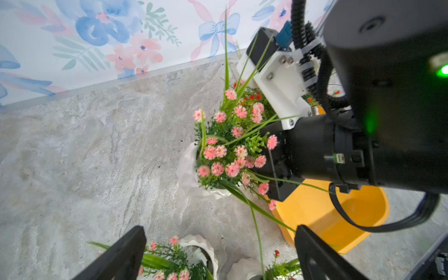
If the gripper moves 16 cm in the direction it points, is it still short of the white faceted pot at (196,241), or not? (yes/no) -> no
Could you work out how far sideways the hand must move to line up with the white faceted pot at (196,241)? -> Should be 3.8 cm left.
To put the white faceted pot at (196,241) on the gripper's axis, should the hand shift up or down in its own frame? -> Shift down.
